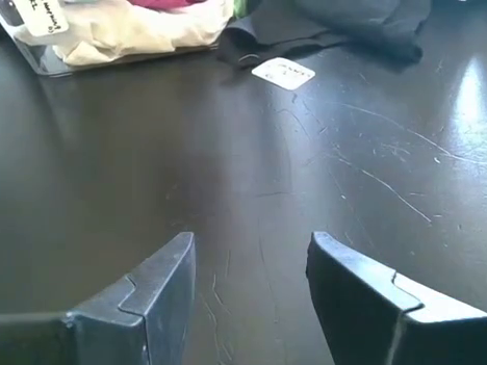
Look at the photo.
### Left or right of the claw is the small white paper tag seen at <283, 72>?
right

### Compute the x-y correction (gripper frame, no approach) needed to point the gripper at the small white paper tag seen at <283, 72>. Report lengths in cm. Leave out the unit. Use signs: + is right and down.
4.6, -4.7

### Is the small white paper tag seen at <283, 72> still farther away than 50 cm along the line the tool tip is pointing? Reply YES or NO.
NO

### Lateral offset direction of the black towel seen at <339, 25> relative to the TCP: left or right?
right

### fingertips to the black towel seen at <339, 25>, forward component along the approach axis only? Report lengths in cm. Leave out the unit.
27.1

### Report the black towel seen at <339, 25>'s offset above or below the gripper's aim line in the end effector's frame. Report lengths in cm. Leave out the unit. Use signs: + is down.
-8.9

